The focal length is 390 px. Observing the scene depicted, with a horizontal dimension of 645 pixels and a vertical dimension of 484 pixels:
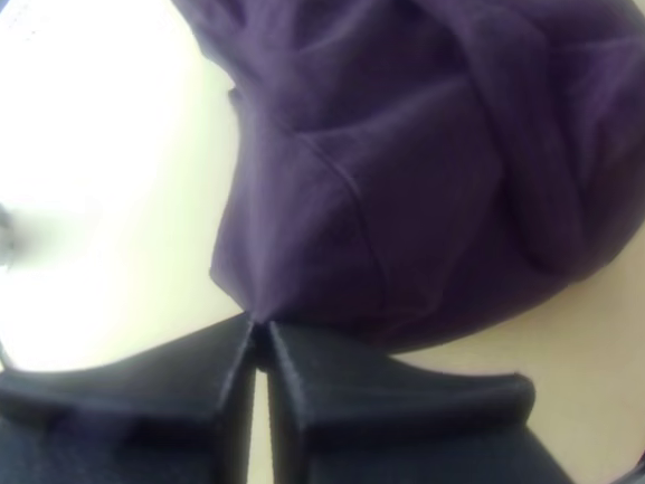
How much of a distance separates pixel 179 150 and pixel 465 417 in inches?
11.40

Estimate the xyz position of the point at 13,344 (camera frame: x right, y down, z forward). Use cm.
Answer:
(-32.7, 12.0, 30.6)

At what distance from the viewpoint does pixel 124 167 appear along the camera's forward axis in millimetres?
296

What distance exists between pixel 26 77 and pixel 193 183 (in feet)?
1.295

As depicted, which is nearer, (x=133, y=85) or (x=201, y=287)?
(x=201, y=287)

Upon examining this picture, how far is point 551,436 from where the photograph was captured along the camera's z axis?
0.181 metres

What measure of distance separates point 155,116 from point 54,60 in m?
0.257

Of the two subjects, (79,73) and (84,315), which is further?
(79,73)

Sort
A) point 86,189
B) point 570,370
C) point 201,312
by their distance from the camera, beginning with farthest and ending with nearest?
1. point 86,189
2. point 201,312
3. point 570,370

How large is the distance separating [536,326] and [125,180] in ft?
1.068

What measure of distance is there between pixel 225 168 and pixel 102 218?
0.419ft

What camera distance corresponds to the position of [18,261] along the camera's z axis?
32.2 centimetres

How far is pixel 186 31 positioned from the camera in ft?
1.009

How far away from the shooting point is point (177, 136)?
0.286 metres

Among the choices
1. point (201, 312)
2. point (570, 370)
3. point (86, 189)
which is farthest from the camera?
point (86, 189)

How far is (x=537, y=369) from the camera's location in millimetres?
193

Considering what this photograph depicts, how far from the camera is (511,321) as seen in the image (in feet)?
0.664

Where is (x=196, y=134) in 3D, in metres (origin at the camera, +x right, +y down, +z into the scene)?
(-0.098, -0.084, 0.281)

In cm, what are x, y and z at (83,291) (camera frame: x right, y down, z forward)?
(-20.6, 4.6, 28.6)

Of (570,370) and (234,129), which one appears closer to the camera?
(570,370)

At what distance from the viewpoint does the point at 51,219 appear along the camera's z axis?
1.031 ft

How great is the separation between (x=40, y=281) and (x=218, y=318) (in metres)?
0.215

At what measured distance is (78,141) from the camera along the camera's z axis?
322mm
